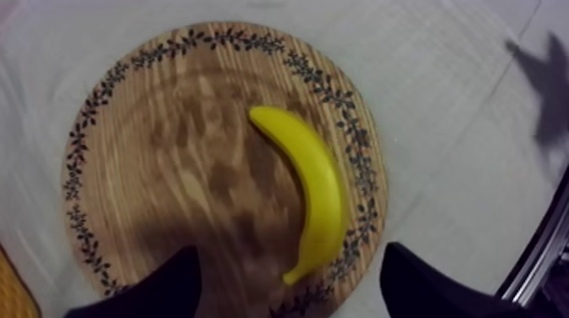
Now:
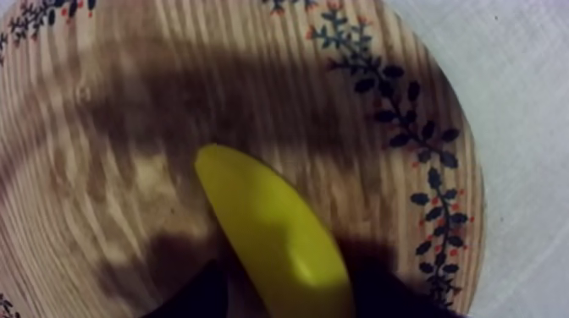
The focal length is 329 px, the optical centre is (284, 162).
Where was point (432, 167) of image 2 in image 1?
[343, 109]
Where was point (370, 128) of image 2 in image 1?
[312, 96]
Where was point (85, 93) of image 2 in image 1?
[178, 93]
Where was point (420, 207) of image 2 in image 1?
[341, 128]
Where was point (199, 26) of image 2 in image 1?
[237, 62]
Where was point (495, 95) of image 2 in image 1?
[374, 78]
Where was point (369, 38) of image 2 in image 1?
[307, 61]
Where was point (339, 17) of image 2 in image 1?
[294, 54]
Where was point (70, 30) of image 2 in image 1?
[172, 64]
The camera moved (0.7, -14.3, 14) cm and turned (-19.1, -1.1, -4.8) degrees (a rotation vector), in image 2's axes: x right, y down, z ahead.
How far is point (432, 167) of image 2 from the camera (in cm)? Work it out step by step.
Same point in image 1: (343, 109)
Lens distortion: too large to triangulate
Estimated depth ~ 13.1 cm
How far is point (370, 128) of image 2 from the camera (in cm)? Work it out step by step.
Same point in image 1: (312, 96)
Lens distortion: small
With the camera's turn undone = (312, 96) rotated by (19.1, 1.1, 4.8) degrees = (334, -28)
Shift in y = -28 - 128 = -156 px
Pixels from centre = -28 - 162 = -190 px
Depth = (focal length * move down - pixels from centre * move ahead) / shift = (329 * (-14.3) - (-190) * 14) / (-156) = (-4704.7 - (-2660)) / (-156) = -2044.7 / (-156) = 13.1 cm
